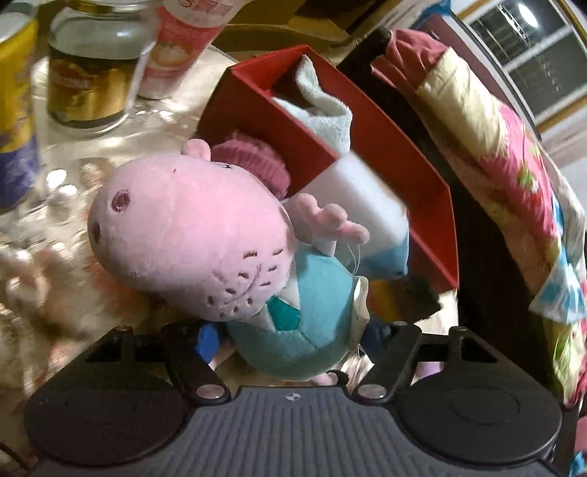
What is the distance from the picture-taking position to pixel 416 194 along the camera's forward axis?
36.7 cm

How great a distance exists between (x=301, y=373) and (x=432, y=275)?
0.178 meters

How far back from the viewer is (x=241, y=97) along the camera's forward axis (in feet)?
0.594

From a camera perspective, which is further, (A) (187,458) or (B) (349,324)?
(B) (349,324)

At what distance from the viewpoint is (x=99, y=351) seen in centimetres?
7.3

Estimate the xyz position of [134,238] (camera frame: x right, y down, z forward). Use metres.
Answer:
(-0.040, -0.002, 0.061)

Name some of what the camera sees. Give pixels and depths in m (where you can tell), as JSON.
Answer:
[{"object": "glass jar", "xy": [88, 70]}, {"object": "quilted bed", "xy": [506, 154], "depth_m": 0.372}, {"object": "red box", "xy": [272, 121], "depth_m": 0.188}, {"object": "pink cup", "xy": [180, 44], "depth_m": 0.149}, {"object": "teal shirt", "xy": [325, 306], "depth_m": 0.116}, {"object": "white foam block", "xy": [356, 198], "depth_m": 0.166}]

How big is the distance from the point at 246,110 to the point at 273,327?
160mm

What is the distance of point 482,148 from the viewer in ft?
1.253

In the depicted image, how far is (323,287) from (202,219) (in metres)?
0.065

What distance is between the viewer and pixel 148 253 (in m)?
0.064

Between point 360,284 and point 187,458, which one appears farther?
point 360,284

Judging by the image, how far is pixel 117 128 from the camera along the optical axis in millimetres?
166

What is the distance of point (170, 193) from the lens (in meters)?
0.065

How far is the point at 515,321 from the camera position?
597 millimetres

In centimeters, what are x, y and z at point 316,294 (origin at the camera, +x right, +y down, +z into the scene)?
(1.0, 2.1, 11.7)

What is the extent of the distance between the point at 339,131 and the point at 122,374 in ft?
0.814

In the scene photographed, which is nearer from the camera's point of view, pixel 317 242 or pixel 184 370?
pixel 184 370
